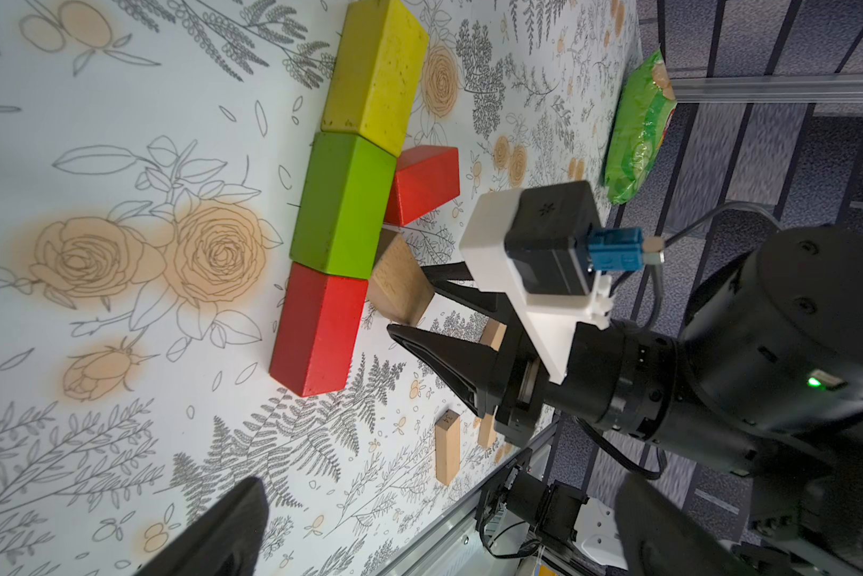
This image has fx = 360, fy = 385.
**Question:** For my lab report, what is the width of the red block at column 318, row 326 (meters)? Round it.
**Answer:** about 0.04 m

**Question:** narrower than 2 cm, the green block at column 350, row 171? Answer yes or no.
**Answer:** no

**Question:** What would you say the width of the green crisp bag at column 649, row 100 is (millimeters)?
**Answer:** about 80 mm

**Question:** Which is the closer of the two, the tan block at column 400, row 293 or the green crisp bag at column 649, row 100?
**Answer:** the tan block

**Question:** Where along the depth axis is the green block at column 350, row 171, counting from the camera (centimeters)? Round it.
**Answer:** about 16 cm

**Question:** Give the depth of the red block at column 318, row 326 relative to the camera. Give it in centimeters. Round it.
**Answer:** about 17 cm

